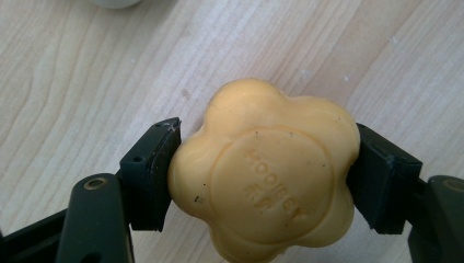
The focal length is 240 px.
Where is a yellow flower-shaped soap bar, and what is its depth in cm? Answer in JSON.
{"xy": [258, 170], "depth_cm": 6.5}
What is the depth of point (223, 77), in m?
0.116
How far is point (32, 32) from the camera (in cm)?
11.9
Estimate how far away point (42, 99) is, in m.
0.122
